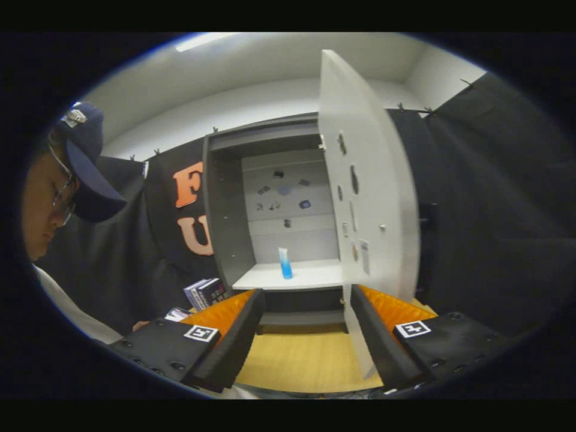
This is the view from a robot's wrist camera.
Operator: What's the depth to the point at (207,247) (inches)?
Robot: 43.0 in
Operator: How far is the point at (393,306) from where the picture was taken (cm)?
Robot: 10.0 cm
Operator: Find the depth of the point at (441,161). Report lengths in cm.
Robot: 82.3 cm
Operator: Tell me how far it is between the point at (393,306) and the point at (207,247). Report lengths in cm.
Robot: 114.2 cm
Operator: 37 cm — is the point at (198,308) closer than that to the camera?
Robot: no
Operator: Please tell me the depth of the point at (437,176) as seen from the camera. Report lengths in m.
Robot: 0.832 m
